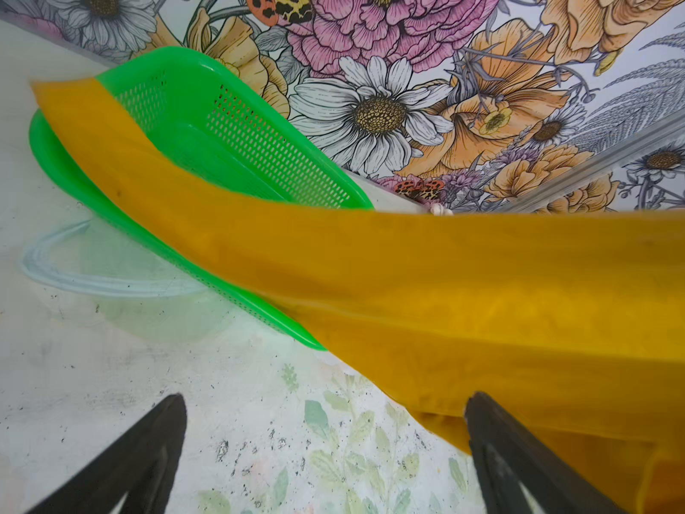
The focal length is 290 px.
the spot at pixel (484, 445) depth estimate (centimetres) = 9.1
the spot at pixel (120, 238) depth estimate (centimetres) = 31.7
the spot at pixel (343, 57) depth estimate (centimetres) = 46.1
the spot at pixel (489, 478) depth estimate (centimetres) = 8.9
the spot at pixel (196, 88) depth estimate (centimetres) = 36.8
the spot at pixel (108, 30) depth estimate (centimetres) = 37.6
